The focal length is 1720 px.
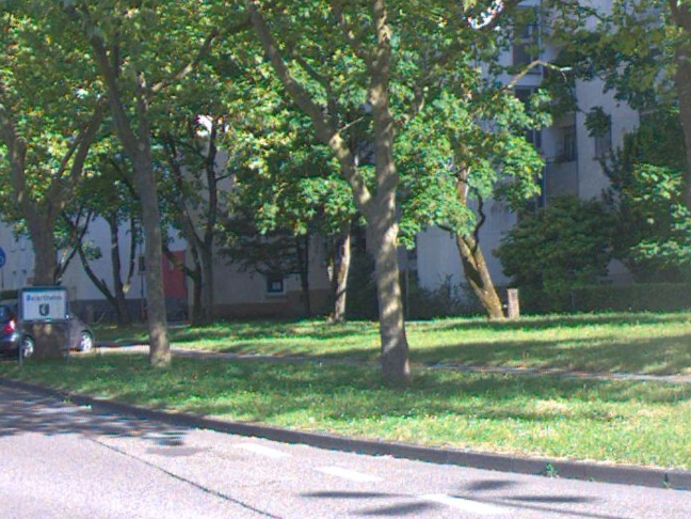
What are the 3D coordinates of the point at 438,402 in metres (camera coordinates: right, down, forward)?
(1.17, 1.70, 21.59)

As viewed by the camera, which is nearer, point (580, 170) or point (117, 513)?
point (117, 513)

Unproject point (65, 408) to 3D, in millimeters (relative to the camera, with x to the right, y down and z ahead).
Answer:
(-4154, 2110, 26062)

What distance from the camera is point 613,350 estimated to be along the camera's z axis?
100 feet

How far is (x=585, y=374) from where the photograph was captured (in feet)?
85.1

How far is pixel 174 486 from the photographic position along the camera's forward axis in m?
15.0

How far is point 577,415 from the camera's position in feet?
61.0

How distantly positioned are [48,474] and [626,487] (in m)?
5.73

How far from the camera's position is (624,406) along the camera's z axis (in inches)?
771

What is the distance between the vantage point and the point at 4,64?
131 ft

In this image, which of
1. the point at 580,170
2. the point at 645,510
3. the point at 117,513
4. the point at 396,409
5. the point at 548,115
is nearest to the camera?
the point at 645,510

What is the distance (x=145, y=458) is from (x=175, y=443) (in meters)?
1.57

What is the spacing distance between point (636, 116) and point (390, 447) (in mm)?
41007

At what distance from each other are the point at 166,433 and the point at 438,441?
4.79 meters

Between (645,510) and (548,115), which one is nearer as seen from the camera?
(645,510)

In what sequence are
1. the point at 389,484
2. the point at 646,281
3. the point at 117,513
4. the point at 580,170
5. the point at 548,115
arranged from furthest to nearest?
the point at 580,170
the point at 548,115
the point at 646,281
the point at 389,484
the point at 117,513

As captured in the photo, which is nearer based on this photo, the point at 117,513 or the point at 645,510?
the point at 645,510

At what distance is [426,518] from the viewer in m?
12.1

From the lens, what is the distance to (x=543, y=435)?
54.1ft

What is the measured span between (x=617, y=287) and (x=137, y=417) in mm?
28210

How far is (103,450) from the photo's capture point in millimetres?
18825

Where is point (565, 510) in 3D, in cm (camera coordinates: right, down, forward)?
(159, 173, 1230)

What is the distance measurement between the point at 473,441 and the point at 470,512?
171 inches
